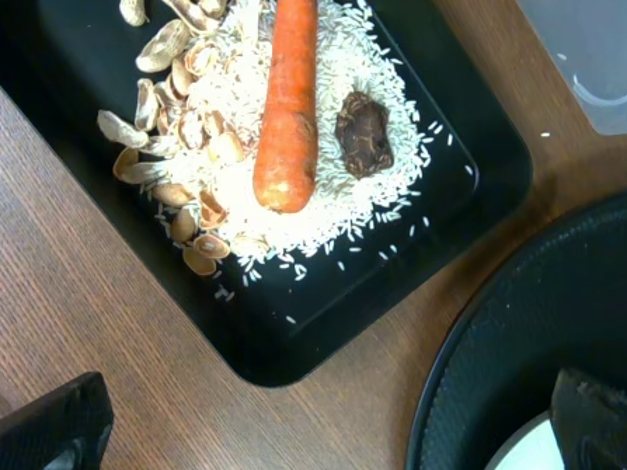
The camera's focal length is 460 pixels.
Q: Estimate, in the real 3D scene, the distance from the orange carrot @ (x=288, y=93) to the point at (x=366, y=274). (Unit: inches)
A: 4.3
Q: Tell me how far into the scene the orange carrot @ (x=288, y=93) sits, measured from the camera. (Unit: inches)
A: 9.1
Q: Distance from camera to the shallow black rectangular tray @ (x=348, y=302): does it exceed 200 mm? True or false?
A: True.
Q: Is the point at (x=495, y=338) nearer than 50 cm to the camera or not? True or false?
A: True.
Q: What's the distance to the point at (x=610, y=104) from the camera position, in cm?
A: 25.3
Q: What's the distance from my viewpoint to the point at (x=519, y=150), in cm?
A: 23.5
